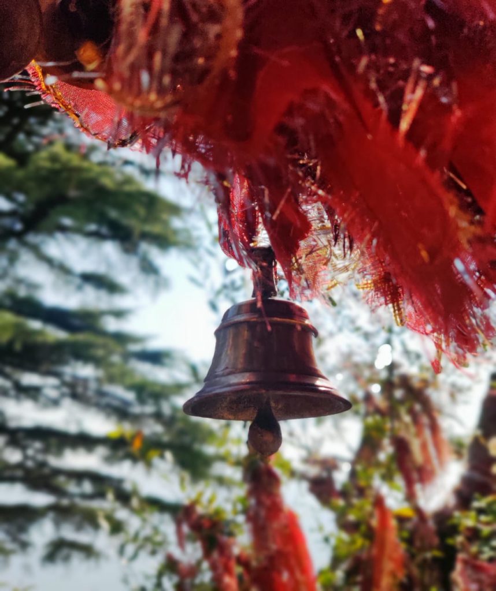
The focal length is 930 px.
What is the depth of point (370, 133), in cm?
35.2
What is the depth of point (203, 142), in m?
0.352
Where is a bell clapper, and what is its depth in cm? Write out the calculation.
Pixel: (265, 431)
Opposite edges: (265, 456), (266, 400)
Apparent span = √((266 − 265)² + (456 − 400)²) = 56 px
True span ≈ 2.5 cm
Depth = focal length × true span ÷ apparent span = 930 × 2.5 ÷ 56 = 41.5 cm
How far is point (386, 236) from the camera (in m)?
0.356
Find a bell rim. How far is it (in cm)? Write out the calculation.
Pixel: (257, 396)
Opposite edges: (182, 405), (348, 400)
Apparent span = √((348 − 182)² + (405 − 400)²) = 166 px
True span ≈ 8.5 cm
Depth = focal length × true span ÷ apparent span = 930 × 8.5 ÷ 166 = 47.6 cm
